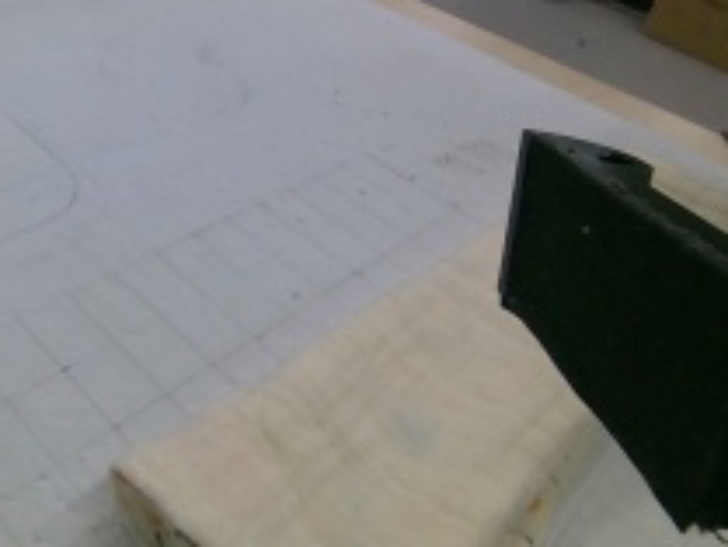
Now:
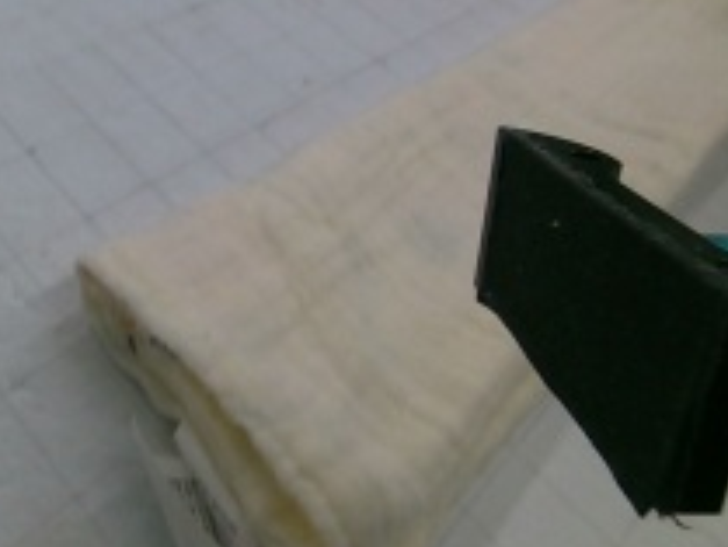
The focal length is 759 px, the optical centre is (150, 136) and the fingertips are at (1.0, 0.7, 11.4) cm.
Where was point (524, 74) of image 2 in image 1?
[478, 282]
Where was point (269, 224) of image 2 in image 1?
[269, 427]
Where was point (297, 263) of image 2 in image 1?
[294, 461]
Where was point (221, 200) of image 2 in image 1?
[227, 406]
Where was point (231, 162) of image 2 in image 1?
[235, 371]
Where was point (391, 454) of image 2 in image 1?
out of view
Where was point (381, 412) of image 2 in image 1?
out of view
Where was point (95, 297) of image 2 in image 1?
[127, 497]
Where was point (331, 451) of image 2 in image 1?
out of view
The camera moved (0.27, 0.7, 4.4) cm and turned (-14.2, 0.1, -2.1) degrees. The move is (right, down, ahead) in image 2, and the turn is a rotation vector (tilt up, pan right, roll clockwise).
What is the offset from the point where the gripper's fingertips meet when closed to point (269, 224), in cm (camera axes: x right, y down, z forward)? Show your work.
Same point in image 1: (269, 427)
Lens distortion: small
With the camera's turn undone = (269, 427) rotated by (14.2, -0.1, 2.1) degrees = (254, 230)
Shift in x = 254 - 269 = -15 px
Pixels from centre = 254 - 150 = 104 px
Depth = (focal length * move right - pixels from centre * move ahead) / shift = (759 * 0.27 - 104 * 4.4) / (-15) = (204.93 - 457.6) / (-15) = -252.67 / (-15) = 16.8 cm
Right of the camera = (x - centre x) * depth / focal length = (269 - 150) * 16.8 / 759 = 2.6 cm
Down from the camera = (y - centre y) * depth / focal length = (224 - 136) * 16.8 / 759 = 1.9 cm
From the fingertips = (right, down, depth) - fingertips = (2.6, 1.9, 16.8) - (1.0, 0.7, 11.4) = (1.6, 1.2, 5.4) cm
Would the fingertips close on that exact spot? no
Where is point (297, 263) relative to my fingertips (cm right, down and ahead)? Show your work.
Same point in image 1: (294, 461)
Lens distortion: small
With the camera's turn undone = (294, 461) rotated by (14.2, -0.1, 2.1) degrees = (275, 260)
Shift in x = 275 - 297 = -22 px
Pixels from centre = 275 - 150 = 125 px
Depth = (focal length * move right - pixels from centre * move ahead) / shift = (759 * 0.27 - 125 * 4.4) / (-22) = (204.93 - 550) / (-22) = -345.07 / (-22) = 15.7 cm
Right of the camera = (x - centre x) * depth / focal length = (297 - 150) * 15.7 / 759 = 3.0 cm
Down from the camera = (y - centre y) * depth / focal length = (263 - 136) * 15.7 / 759 = 2.6 cm
From the fingertips = (right, down, depth) - fingertips = (3.0, 2.6, 15.7) - (1.0, 0.7, 11.4) = (2.0, 1.9, 4.3) cm
Would the fingertips close on that exact spot? no
